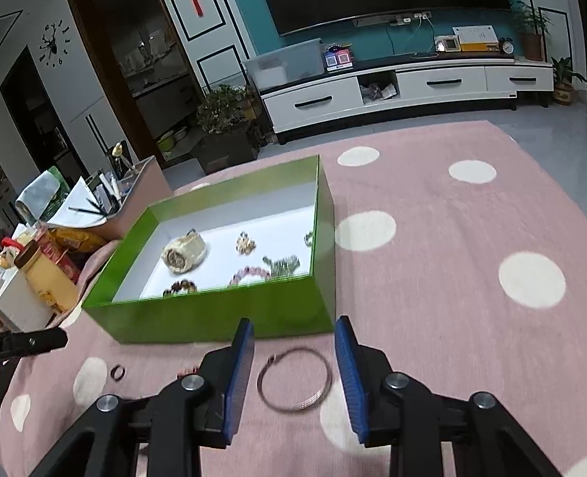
What's the spatial distance between the spot at pixel (182,158) and the spot at pixel (195,193) (m)? A rough figure will do. Use a full sentence. Answer: The distance from the spot at pixel (182,158) to the spot at pixel (195,193) is 2.51 m.
From the spot at pixel (308,444), how far is the spot at pixel (354,325) (m)? A rough figure will do. Use a full sentence. Answer: The segment joining the spot at pixel (308,444) and the spot at pixel (354,325) has a length of 0.11 m.
The spot at pixel (354,325) further away than the spot at pixel (379,195)? (Y/N) Answer: N
distance camera the spot at pixel (182,158)
(in m) A rough figure will do. Use a full sentence. Answer: The spot at pixel (182,158) has a depth from the camera of 2.63 m.
So how far is the spot at pixel (379,195) from the spot at pixel (82,140) (m)? A rough figure will do. Use a full sentence. Answer: Between the spot at pixel (379,195) and the spot at pixel (82,140), the distance is 3.22 m.
For my depth test, please say which of the spot at pixel (308,444) and the spot at pixel (195,193) is the farther object. Use a full sentence. Answer: Comparing the spot at pixel (195,193) and the spot at pixel (308,444), the more distant object is the spot at pixel (195,193).
How far is the spot at pixel (413,138) from where the picture was taken (m)? A rough figure will do. Use a full sentence. Answer: The depth of the spot at pixel (413,138) is 0.47 m.
distance from camera to the spot at pixel (82,140) (m)? A rough figure will do. Use a full sentence. Answer: The distance between the lens and the spot at pixel (82,140) is 2.39 m.
